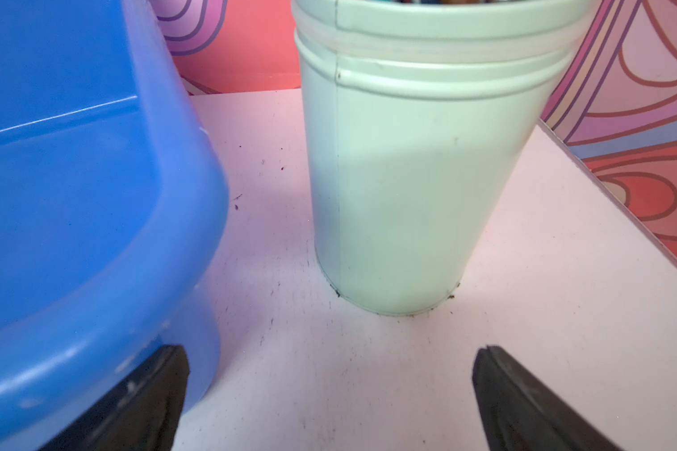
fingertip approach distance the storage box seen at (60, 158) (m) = 0.208
